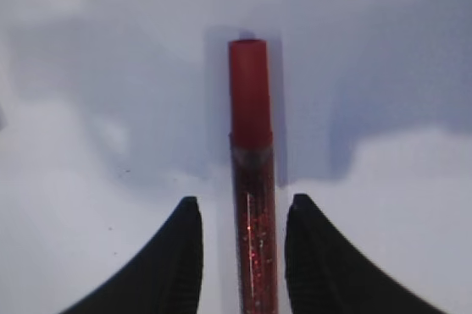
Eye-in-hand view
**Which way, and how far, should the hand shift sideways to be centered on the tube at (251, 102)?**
0.4 cm right

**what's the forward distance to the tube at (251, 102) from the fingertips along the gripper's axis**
roughly 1.8 cm

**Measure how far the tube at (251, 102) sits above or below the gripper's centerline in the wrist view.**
2.6 cm up

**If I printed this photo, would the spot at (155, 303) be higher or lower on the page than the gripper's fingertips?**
lower

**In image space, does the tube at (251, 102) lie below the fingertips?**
no

